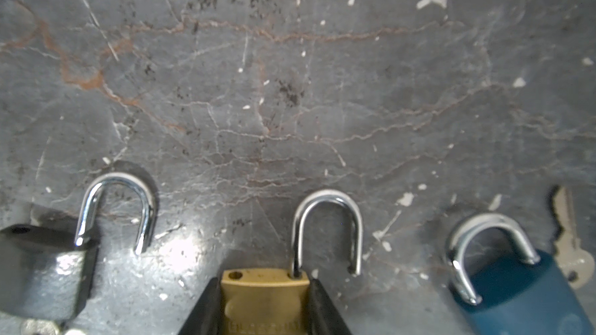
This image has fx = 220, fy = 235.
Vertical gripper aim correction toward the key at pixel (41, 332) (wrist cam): down
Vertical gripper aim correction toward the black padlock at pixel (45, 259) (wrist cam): up
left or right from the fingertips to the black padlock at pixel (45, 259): left
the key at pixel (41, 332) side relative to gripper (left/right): left
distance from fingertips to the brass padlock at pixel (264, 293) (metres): 0.01
